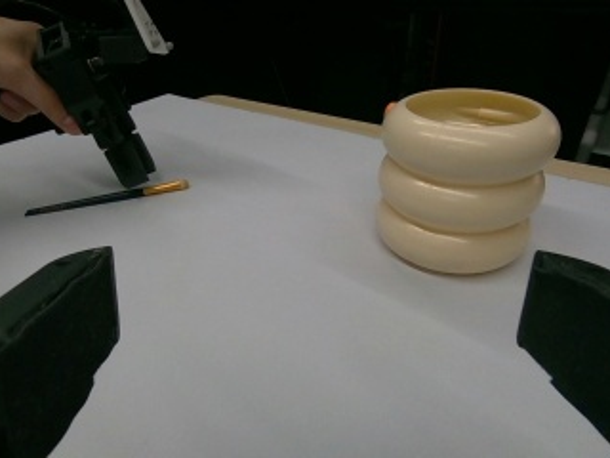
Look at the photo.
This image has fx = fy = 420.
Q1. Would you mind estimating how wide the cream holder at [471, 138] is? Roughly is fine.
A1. Maybe 10 centimeters.

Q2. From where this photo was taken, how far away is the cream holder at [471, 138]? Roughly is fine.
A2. Approximately 22 centimeters.

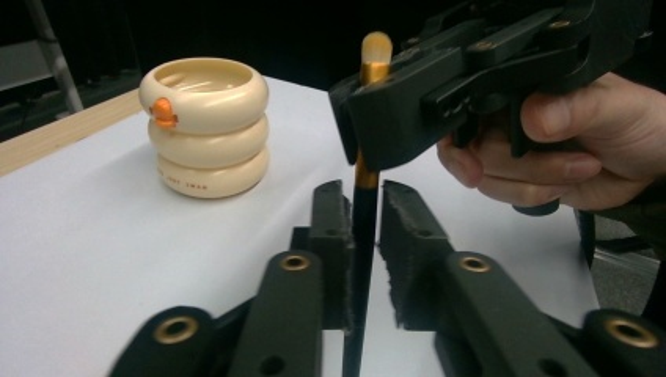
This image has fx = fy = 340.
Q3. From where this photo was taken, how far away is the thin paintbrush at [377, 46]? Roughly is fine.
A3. Approximately 9 centimeters.

